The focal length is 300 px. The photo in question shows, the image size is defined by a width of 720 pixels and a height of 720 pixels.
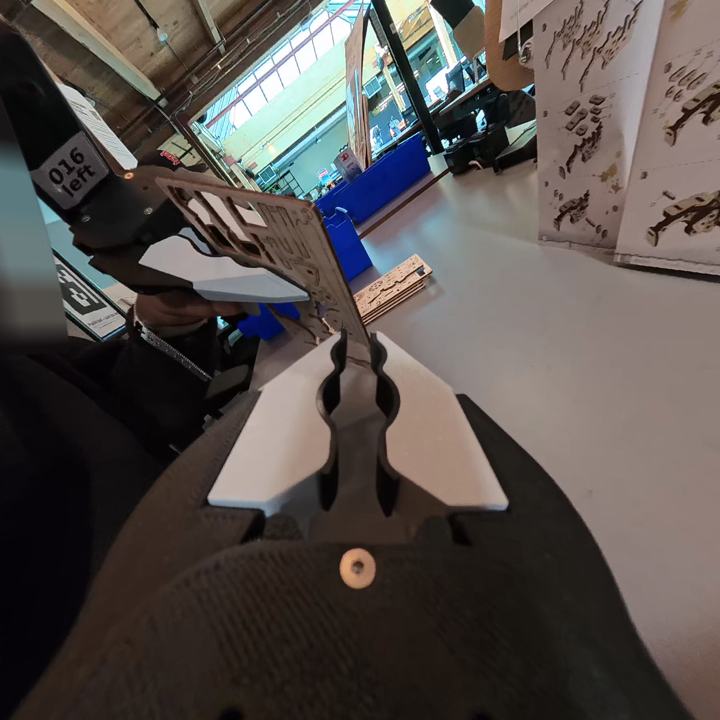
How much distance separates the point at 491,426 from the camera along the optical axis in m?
0.08

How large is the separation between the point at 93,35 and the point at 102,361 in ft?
15.81

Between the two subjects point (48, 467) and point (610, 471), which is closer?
point (610, 471)

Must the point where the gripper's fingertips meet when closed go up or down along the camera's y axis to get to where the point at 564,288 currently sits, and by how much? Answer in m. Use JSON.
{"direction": "up", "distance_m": 0.040}

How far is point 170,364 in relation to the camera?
35.2cm

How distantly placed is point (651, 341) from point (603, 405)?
0.159 ft

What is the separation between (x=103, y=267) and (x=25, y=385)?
0.23 m

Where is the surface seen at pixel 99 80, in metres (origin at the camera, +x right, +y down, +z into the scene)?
(-3.235, -3.468, 3.753)

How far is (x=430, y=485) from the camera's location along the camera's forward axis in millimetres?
67

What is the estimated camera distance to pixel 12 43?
13.0 centimetres

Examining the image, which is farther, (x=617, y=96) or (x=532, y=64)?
(x=532, y=64)

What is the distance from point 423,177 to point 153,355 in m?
0.87

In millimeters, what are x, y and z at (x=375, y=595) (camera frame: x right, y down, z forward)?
(2, 37, 47)

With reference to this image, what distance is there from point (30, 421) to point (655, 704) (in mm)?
421

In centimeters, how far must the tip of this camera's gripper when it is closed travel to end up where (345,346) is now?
2.9

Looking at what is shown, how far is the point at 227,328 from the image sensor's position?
1.09 meters

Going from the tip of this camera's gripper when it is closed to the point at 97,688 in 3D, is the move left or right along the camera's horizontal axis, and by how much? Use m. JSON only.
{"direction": "left", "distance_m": 0.033}

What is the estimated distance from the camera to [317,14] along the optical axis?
478.0cm

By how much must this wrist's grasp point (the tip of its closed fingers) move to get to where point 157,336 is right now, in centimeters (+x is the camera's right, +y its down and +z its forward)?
(-20.4, -0.9, 15.2)

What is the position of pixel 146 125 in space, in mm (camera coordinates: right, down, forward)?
(-3355, -3685, 4738)

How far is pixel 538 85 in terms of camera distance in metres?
0.24

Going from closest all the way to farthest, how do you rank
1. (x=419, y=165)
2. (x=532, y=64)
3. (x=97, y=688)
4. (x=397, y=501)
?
1. (x=97, y=688)
2. (x=397, y=501)
3. (x=532, y=64)
4. (x=419, y=165)

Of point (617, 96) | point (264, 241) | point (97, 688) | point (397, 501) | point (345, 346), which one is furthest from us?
point (617, 96)

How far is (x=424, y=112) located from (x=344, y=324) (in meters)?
1.71

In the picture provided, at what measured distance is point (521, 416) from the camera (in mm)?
178

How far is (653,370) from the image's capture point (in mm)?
154

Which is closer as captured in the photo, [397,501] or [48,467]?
[397,501]
